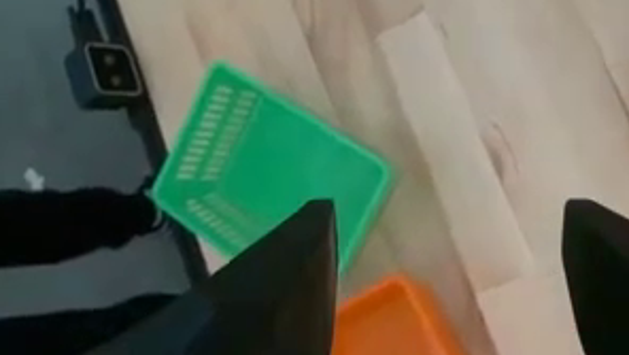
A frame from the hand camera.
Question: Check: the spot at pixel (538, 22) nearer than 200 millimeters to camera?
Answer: No.

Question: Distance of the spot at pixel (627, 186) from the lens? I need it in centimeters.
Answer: Looking through the camera, the spot at pixel (627, 186) is about 40.6 centimeters away.

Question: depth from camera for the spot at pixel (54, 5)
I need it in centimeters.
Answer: The camera is separated from the spot at pixel (54, 5) by 173.6 centimeters.

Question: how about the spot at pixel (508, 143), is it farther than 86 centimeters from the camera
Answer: No.

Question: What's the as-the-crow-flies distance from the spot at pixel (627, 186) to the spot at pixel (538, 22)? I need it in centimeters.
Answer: The distance separating the spot at pixel (627, 186) and the spot at pixel (538, 22) is roughly 11.7 centimeters.

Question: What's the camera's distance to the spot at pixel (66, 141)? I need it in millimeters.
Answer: The spot at pixel (66, 141) lies at roughly 1732 millimeters from the camera.

